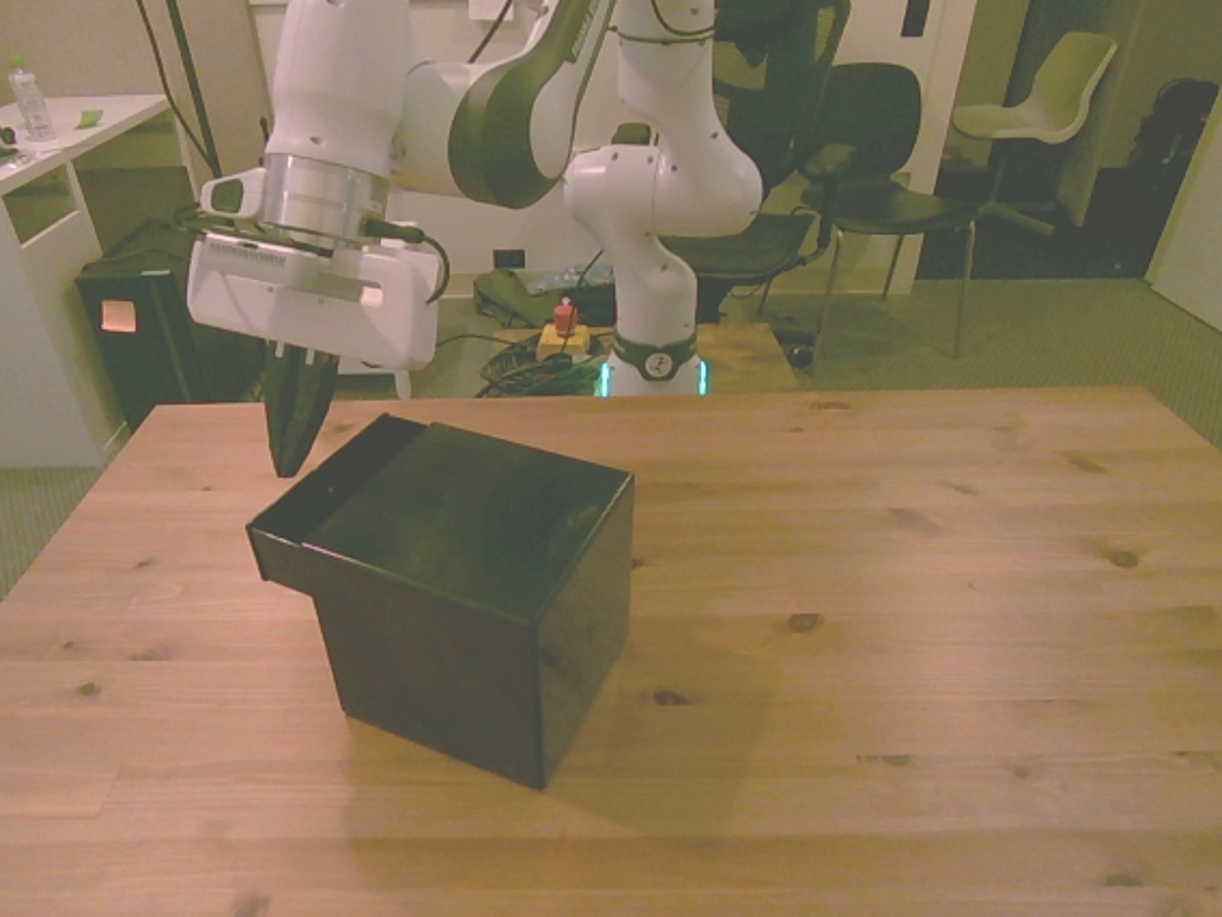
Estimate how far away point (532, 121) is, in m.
0.570
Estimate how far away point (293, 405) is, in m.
0.608
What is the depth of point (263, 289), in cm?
60.0
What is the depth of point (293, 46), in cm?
54.4
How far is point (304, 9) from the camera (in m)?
0.539
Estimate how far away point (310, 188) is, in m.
0.552
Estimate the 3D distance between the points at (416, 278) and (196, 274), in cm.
18.3
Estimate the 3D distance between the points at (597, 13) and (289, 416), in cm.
38.6
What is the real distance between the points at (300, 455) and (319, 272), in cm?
13.4
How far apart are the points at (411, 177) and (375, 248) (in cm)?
9.7
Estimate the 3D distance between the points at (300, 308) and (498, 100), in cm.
19.7
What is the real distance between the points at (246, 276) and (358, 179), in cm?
11.4
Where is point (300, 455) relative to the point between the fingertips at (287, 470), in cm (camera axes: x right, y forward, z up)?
1.2, -0.7, 1.1
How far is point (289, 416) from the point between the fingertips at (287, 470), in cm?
4.4
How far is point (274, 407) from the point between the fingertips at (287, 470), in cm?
4.8
